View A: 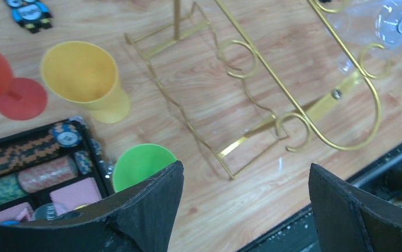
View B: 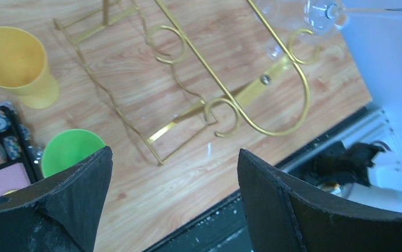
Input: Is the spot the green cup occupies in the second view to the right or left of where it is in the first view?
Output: left
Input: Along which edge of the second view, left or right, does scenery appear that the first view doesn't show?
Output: right
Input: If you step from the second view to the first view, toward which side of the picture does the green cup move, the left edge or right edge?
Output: right edge
